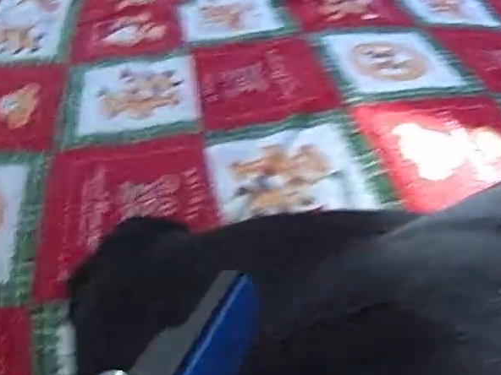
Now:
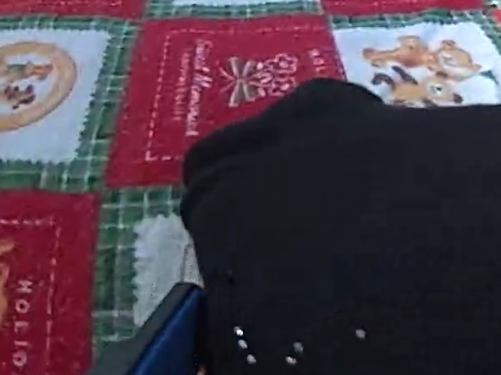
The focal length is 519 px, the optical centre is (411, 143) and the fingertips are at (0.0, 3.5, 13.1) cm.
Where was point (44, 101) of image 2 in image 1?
out of view
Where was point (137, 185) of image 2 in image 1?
[56, 299]
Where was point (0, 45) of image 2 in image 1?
out of view
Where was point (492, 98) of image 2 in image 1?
[335, 198]
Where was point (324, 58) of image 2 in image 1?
[198, 176]
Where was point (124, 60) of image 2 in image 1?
[40, 191]
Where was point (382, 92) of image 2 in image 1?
[243, 204]
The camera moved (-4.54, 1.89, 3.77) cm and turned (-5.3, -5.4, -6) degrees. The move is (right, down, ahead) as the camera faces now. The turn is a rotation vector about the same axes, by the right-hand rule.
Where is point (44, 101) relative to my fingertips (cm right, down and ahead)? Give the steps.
Match in image 1: out of view, so can't triangulate
Depth: about 15.1 cm
Right of the camera: about -13.1 cm
Down from the camera: about -1.5 cm
From the fingertips = (right, down, depth) - fingertips = (-13.1, -1.5, 15.1) - (0.0, 3.5, 13.1) = (-13.1, -5.0, 2.0) cm
Between the fingers? no
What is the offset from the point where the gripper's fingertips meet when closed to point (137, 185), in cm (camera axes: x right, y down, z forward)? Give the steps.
Match in image 1: (56, 299)
Lens distortion: too large to triangulate
Depth: about 14.1 cm
Right of the camera: about -8.3 cm
Down from the camera: about 1.3 cm
From the fingertips = (right, down, depth) - fingertips = (-8.3, 1.3, 14.1) - (0.0, 3.5, 13.1) = (-8.3, -2.2, 1.0) cm
Between the fingers? no
